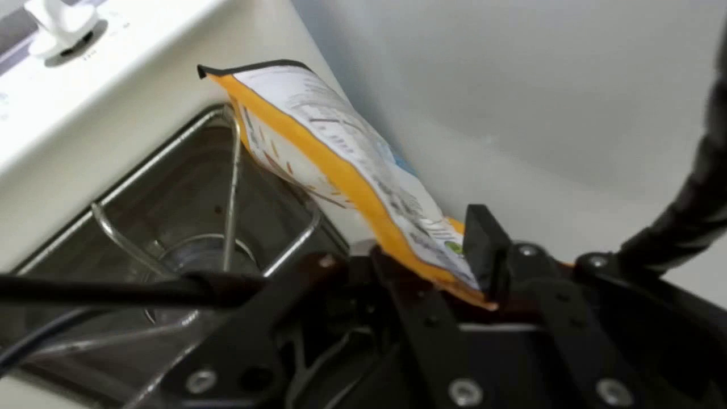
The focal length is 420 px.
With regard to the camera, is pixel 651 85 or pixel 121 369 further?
pixel 121 369

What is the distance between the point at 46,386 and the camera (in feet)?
0.941

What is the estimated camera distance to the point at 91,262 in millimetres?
288

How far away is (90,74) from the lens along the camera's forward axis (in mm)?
253

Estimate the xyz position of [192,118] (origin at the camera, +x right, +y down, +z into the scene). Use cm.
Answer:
(-11.8, -6.0, 28.3)

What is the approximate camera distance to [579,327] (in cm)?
8.8

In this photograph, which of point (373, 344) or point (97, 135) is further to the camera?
point (97, 135)

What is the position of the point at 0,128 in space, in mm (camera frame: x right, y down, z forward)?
(-219, -47, 250)

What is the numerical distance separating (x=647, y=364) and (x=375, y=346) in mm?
67

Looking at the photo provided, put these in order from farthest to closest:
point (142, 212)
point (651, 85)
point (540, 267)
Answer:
point (142, 212), point (651, 85), point (540, 267)

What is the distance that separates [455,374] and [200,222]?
0.299m

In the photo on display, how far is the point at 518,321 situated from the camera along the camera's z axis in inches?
3.79

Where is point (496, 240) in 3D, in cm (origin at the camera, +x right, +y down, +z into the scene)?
(4.0, 1.1, 12.9)

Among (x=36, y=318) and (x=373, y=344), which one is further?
(x=36, y=318)

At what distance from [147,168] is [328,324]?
0.231m

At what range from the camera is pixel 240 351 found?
8.9cm

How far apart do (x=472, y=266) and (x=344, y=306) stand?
50 mm

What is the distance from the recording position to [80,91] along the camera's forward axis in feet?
0.808

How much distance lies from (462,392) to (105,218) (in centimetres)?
27.5

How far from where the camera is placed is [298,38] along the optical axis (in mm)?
306

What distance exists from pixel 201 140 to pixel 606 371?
282 millimetres

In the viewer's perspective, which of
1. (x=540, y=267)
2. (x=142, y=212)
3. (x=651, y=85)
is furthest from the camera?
(x=142, y=212)

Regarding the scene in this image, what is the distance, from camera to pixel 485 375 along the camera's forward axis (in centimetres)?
7.4
